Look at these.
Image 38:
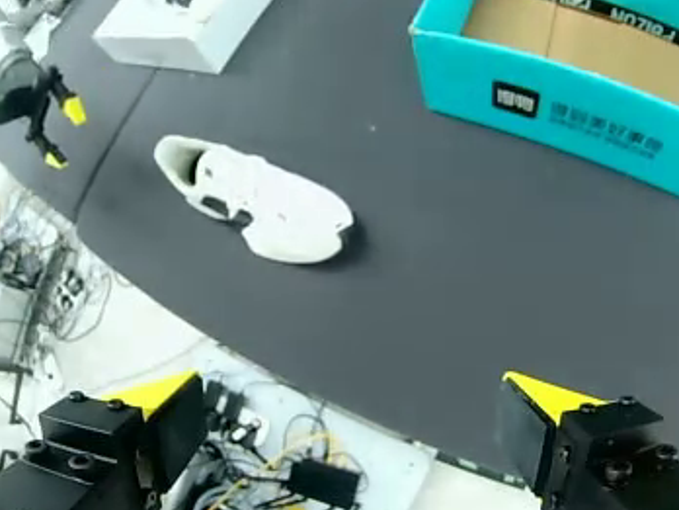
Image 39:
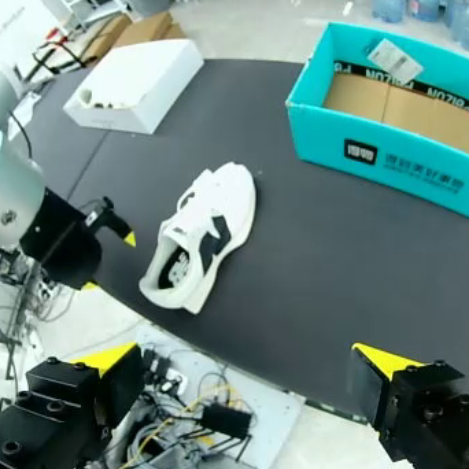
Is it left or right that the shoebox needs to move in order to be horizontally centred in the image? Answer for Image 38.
Right
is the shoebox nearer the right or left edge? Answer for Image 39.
Left
